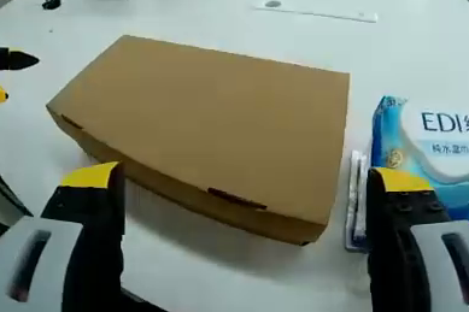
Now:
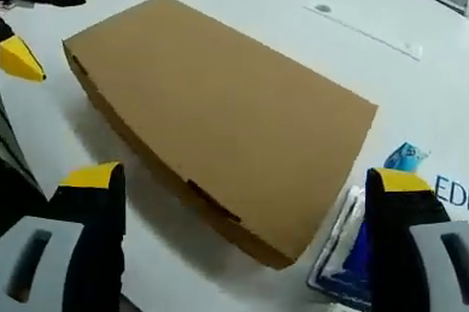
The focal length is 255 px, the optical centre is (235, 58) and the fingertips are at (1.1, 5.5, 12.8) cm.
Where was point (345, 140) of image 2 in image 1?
[329, 113]
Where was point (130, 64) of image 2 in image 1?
[119, 109]
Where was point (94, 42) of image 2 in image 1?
[77, 99]
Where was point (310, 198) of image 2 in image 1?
[319, 171]
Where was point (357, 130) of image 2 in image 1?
[337, 101]
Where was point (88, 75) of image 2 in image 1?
[83, 129]
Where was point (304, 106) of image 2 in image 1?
[284, 96]
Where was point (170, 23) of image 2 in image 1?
[140, 59]
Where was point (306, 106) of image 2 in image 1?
[286, 95]
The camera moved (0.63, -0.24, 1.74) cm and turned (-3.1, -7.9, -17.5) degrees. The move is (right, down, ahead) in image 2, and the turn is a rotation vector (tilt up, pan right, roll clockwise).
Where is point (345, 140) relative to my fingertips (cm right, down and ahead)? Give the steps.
In image 1: (329, 113)
Lens distortion: too large to triangulate
Estimated depth ≈ 17.2 cm
Right of the camera ≈ 8.2 cm
Down from the camera ≈ 6.2 cm
From the fingertips = (right, down, depth) − fingertips = (8.2, 6.2, 17.2) − (1.1, 5.5, 12.8) = (7.1, 0.7, 4.4) cm
Is that point where the fingertips would close? no
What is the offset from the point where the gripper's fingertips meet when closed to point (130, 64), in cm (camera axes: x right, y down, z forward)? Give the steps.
In image 1: (119, 109)
Lens distortion: too large to triangulate
Estimated depth ≈ 21.5 cm
Right of the camera ≈ -9.4 cm
Down from the camera ≈ 0.6 cm
From the fingertips = (right, down, depth) − fingertips = (-9.4, 0.6, 21.5) − (1.1, 5.5, 12.8) = (-10.5, -4.9, 8.7) cm
Is that point where the fingertips would close? no
